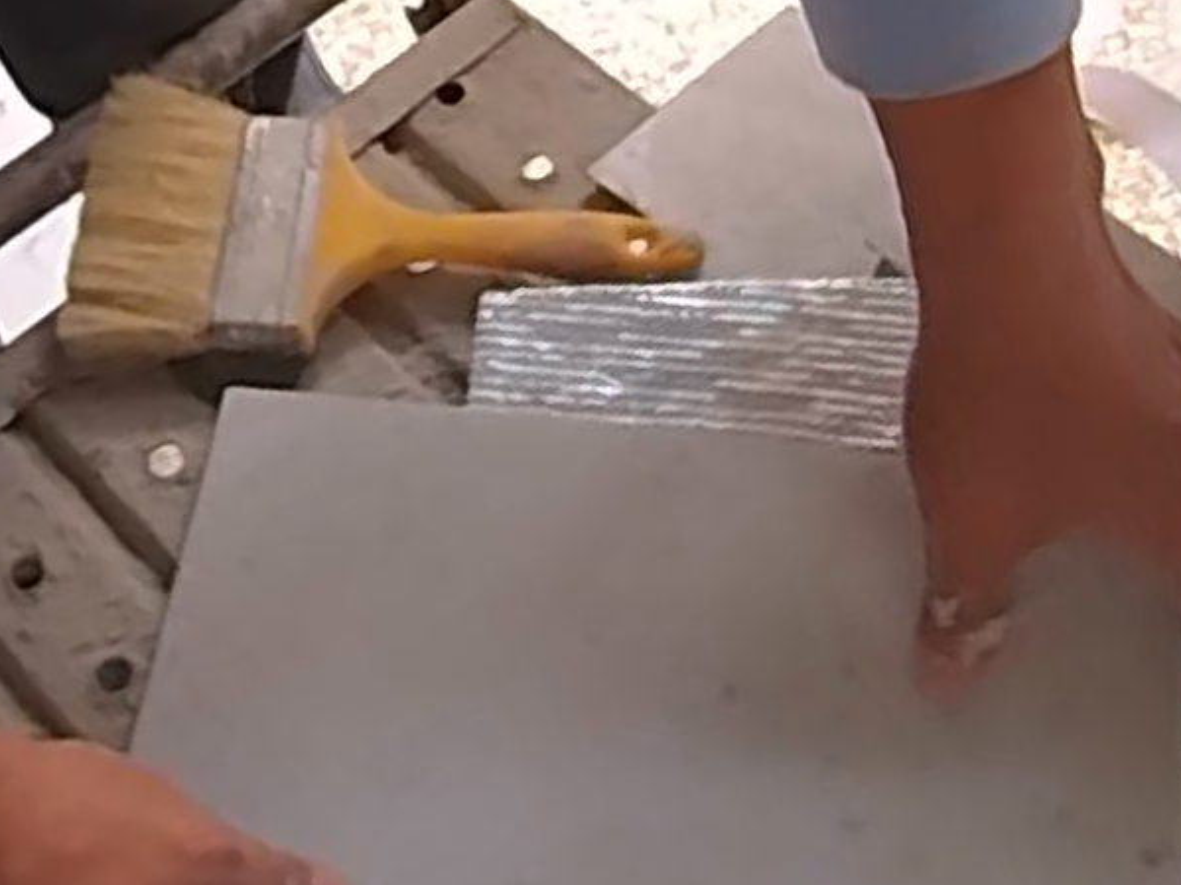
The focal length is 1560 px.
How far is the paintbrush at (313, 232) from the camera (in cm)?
55.5
